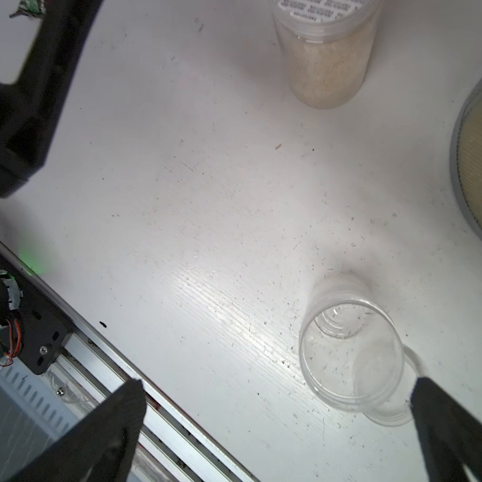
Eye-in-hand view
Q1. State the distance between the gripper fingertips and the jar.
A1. about 0.195 m

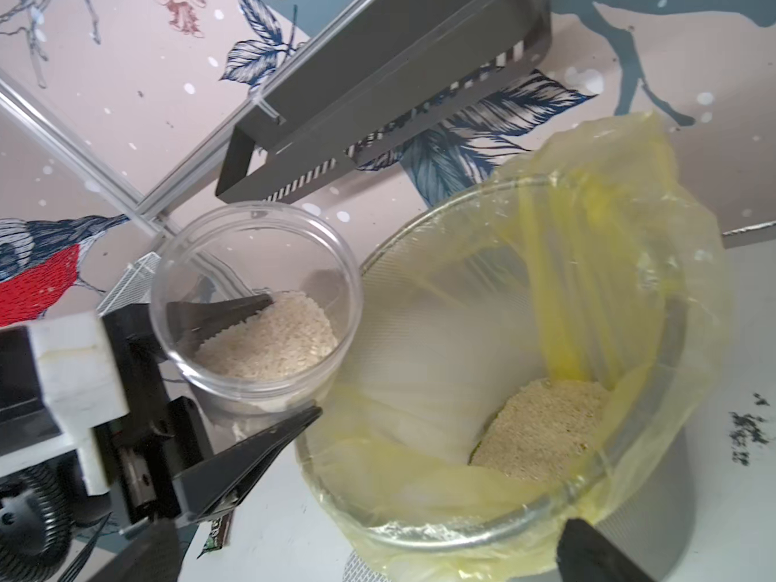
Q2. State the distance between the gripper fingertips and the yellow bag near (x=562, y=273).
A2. about 0.288 m

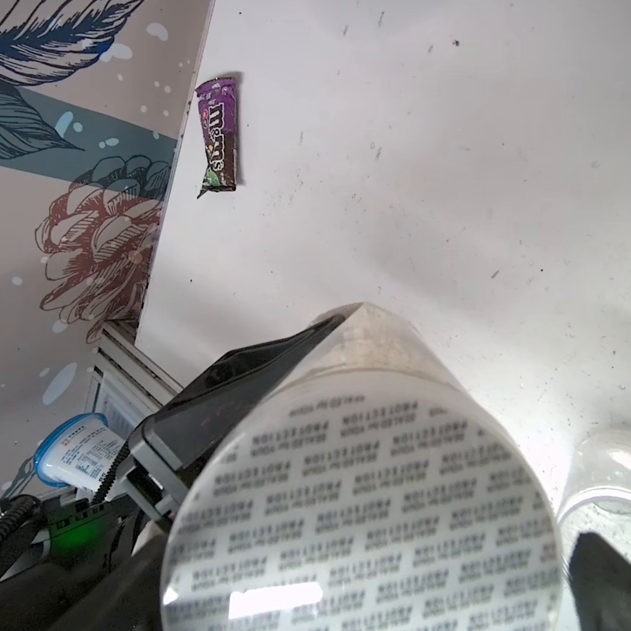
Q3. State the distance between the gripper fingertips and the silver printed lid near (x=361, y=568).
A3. about 0.009 m

